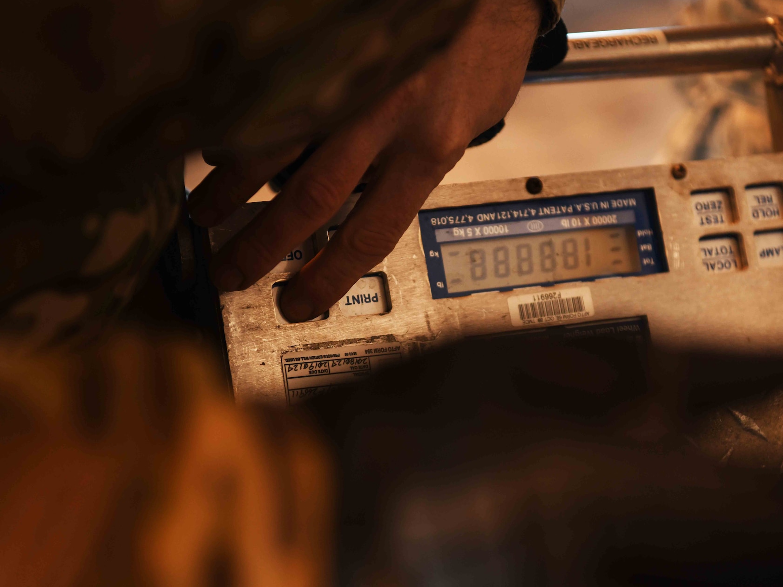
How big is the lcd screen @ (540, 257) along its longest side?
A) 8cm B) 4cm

A

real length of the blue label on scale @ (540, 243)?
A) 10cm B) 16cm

A

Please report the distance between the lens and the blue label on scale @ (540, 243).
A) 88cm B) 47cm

B

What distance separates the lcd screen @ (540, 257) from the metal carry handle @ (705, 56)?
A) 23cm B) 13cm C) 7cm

B

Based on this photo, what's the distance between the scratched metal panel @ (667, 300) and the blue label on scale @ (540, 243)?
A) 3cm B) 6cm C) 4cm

B

